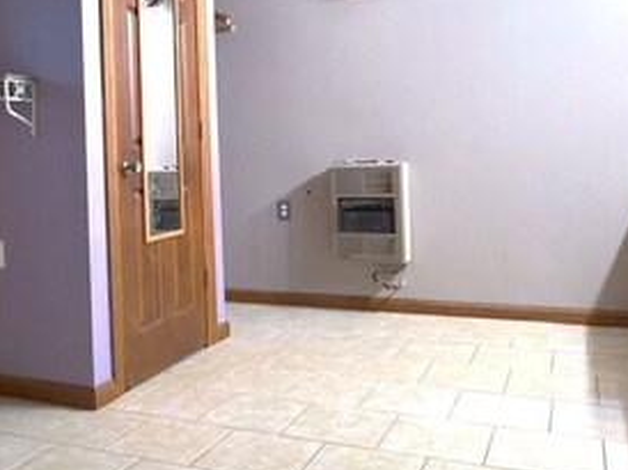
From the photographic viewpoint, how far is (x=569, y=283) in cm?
372

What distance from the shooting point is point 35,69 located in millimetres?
2511

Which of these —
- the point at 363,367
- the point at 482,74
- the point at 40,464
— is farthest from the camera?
the point at 482,74

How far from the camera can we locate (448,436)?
241cm

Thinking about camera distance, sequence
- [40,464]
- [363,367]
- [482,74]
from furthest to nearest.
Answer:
1. [482,74]
2. [363,367]
3. [40,464]

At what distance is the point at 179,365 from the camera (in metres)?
3.13

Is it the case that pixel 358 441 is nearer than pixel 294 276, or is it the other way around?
pixel 358 441

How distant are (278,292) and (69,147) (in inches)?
78.6

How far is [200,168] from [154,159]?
0.36m

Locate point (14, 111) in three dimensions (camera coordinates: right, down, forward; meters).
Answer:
(-1.15, -0.48, 2.51)

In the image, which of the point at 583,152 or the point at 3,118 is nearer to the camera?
the point at 3,118

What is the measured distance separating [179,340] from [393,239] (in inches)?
52.5

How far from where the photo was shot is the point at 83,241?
2.54 metres

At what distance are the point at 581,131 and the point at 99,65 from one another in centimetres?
243

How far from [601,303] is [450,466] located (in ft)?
6.03

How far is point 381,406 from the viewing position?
2.67 metres

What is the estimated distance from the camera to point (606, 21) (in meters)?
3.48

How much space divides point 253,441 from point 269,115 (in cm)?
225

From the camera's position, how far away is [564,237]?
3.69 metres

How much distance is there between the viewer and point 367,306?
4075 millimetres

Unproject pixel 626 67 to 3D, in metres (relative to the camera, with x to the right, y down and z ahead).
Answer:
(1.55, -0.85, 3.49)

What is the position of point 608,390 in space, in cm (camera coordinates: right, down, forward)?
(109, 56, 281)
